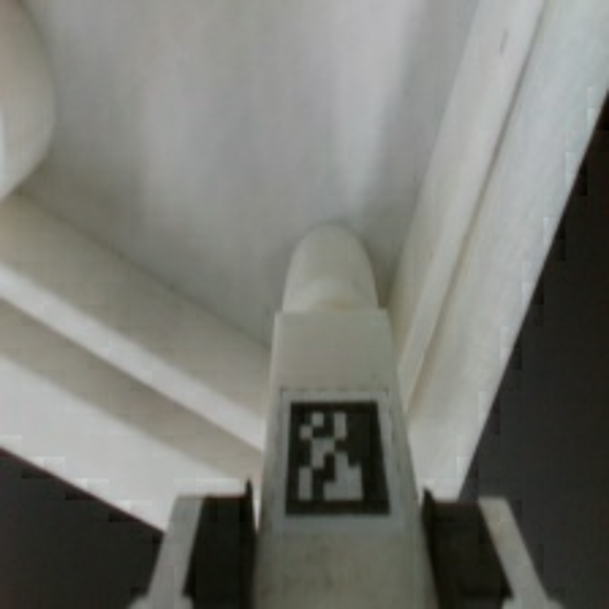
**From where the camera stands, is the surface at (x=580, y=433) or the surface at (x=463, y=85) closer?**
the surface at (x=463, y=85)

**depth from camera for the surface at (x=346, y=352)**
approx. 0.090 m

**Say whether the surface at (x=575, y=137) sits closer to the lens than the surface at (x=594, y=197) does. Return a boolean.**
true

